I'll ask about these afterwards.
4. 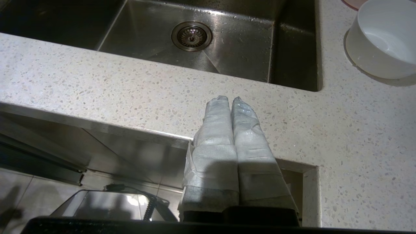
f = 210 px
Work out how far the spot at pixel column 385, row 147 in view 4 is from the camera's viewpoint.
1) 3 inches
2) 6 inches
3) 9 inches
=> 3
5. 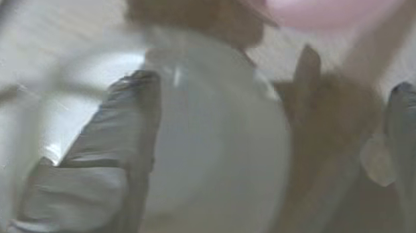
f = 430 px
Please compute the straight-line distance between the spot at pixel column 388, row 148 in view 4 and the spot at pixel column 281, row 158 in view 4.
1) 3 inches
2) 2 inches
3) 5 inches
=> 3
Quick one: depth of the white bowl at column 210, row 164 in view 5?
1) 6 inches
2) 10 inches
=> 2
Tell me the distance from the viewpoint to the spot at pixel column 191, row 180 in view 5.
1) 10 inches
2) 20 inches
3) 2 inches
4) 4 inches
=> 1
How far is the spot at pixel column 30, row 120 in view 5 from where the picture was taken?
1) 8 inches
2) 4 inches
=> 1
